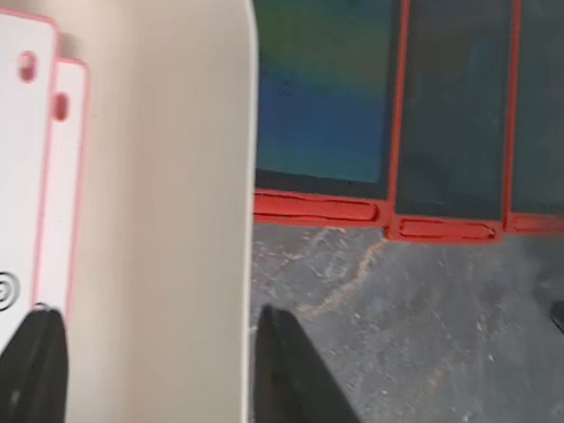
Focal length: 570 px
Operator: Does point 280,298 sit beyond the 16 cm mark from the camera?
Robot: yes
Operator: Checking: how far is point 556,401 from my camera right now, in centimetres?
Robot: Close to 58.2 cm.
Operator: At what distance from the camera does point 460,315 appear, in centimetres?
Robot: 46.4 cm or so.
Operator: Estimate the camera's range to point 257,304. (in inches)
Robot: It's about 12.2 in away.
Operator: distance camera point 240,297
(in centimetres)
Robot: 20.1 cm or so.
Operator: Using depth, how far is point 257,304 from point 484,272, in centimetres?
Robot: approx 24.0 cm
